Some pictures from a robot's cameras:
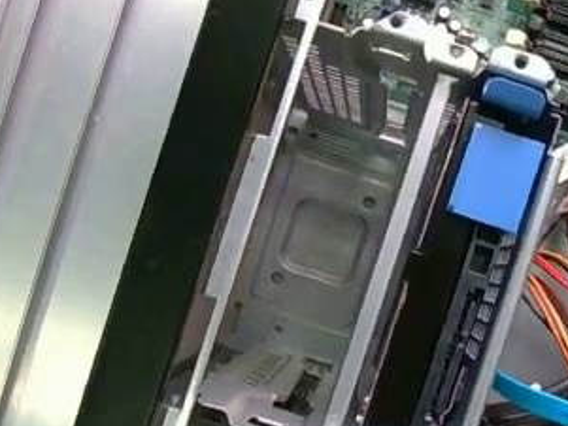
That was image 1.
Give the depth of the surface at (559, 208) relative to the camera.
343 millimeters
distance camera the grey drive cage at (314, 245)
367 millimeters
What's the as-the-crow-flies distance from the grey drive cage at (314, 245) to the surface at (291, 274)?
18 millimeters
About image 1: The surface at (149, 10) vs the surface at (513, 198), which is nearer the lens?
the surface at (513, 198)
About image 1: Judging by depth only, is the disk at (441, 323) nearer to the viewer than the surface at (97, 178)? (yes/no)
yes
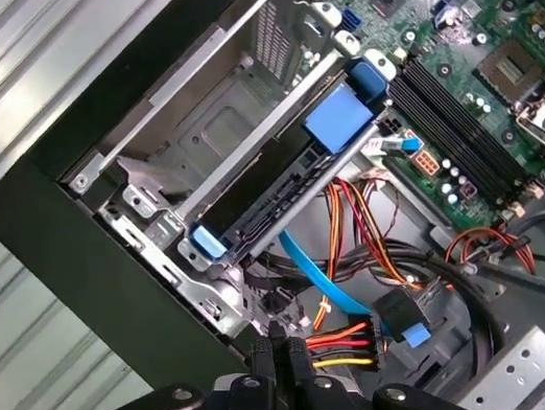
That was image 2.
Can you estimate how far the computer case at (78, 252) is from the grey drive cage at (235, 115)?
203 millimeters
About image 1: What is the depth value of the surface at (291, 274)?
366 millimeters
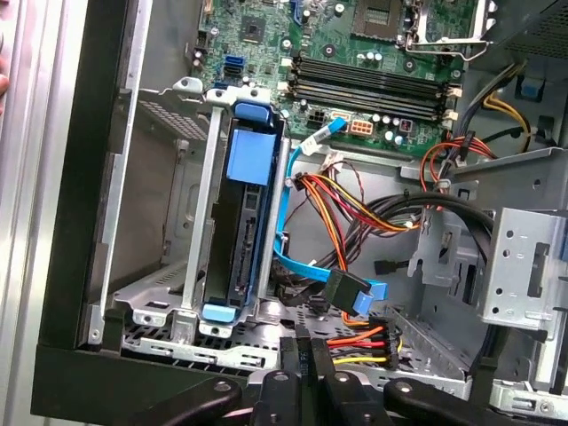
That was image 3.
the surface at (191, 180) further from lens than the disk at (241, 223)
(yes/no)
yes
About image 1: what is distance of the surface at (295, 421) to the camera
235 millimeters
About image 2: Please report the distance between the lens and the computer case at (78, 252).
174 millimeters
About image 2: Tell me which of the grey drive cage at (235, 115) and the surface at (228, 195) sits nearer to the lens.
the surface at (228, 195)
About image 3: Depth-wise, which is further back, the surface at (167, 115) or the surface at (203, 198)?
the surface at (167, 115)
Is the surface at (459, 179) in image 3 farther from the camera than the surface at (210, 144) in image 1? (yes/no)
yes
